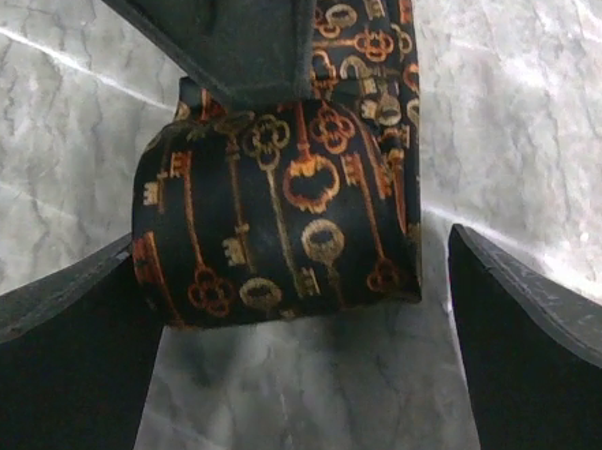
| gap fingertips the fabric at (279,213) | 33 millimeters |
